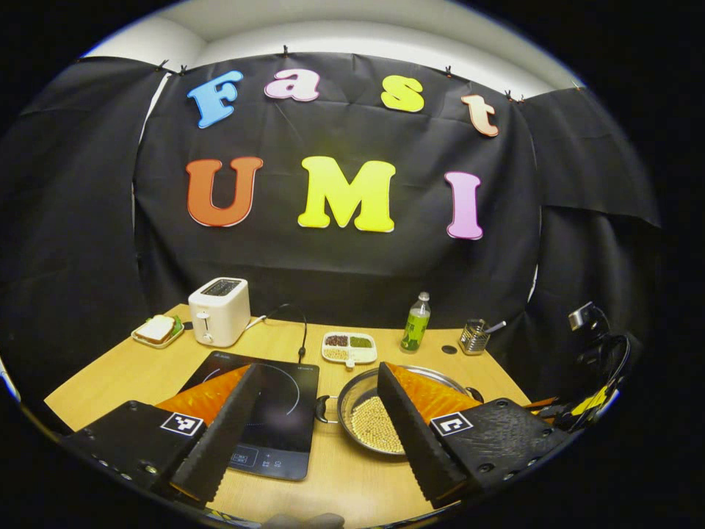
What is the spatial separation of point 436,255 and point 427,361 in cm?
45.1

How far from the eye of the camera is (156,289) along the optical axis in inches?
28.49

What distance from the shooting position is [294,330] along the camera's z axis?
2.305 ft

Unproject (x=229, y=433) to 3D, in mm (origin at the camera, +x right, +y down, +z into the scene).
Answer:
(-51, 86, 67)

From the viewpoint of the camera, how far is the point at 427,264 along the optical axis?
85.5 cm

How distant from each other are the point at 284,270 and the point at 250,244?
0.542ft

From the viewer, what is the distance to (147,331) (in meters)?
0.436

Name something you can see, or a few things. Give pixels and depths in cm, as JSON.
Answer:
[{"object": "pot", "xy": [349, 400], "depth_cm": 35.1}, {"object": "sandwich", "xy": [157, 331], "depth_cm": 45.3}, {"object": "white toaster", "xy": [218, 311], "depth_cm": 50.6}, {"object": "divided dish", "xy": [349, 347], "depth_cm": 62.2}, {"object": "cooktop", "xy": [275, 411], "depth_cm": 31.5}, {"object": "metal holder", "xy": [475, 337], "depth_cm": 58.4}]

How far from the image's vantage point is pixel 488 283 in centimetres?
85.8

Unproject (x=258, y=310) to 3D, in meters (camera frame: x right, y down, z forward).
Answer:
(-0.354, 0.200, 0.829)

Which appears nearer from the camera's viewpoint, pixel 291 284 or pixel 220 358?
pixel 220 358

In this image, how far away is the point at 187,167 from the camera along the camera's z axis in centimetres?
68.2

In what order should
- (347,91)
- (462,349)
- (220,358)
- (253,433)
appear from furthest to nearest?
1. (347,91)
2. (462,349)
3. (220,358)
4. (253,433)

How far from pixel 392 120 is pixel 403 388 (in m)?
0.968

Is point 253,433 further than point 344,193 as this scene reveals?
No

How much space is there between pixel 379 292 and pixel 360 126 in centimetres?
71.7

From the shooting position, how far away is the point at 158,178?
65.6 cm

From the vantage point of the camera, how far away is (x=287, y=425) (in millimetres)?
288
